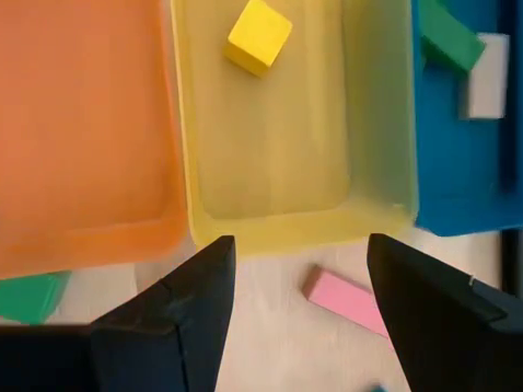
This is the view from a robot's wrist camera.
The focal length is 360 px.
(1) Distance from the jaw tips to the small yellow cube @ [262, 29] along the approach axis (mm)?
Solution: 133 millimeters
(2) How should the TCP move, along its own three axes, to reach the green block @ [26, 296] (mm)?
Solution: 144 millimeters left, 65 millimeters down, 69 millimeters forward
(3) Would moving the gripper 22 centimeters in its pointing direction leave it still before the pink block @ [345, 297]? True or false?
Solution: False
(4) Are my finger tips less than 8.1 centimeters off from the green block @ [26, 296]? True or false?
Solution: False
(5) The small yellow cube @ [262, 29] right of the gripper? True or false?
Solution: False
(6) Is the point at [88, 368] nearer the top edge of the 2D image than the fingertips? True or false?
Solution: False
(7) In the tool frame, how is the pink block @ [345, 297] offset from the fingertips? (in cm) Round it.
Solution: 5 centimeters right, 10 centimeters down, 12 centimeters forward
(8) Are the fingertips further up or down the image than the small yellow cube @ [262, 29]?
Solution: Down
